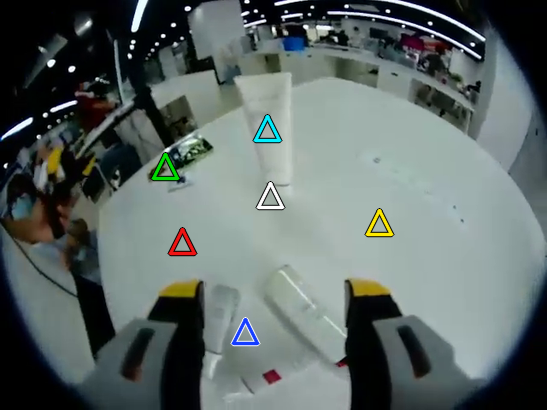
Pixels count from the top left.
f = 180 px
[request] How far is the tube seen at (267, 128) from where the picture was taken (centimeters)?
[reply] about 19.1 centimetres
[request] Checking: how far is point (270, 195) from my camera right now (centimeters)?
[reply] about 28.9 centimetres
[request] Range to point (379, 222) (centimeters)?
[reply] about 23.1 centimetres
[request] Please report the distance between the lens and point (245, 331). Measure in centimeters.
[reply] about 16.7 centimetres
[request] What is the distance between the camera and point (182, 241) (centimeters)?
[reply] about 25.5 centimetres
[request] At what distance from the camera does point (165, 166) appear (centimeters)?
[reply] about 39.6 centimetres
